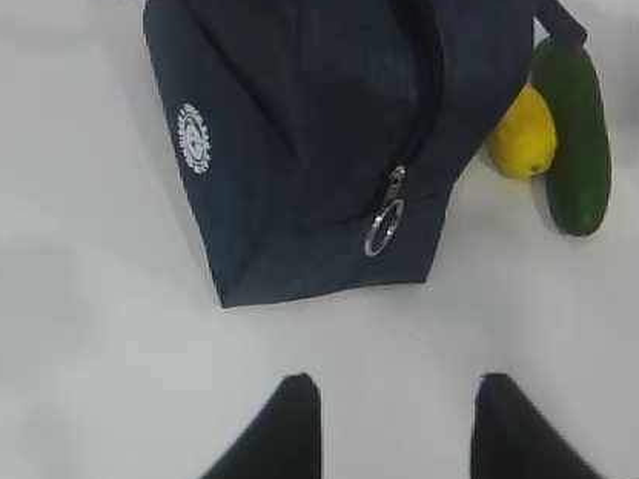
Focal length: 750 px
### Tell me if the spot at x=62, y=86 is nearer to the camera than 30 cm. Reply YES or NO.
NO

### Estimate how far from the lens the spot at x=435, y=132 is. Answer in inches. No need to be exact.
12 in

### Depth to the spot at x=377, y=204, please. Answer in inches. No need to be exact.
13 in

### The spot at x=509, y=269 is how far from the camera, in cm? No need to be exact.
45 cm

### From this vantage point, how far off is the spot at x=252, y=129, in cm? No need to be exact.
32 cm

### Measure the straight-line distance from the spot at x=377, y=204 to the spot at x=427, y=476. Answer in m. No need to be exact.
0.14 m

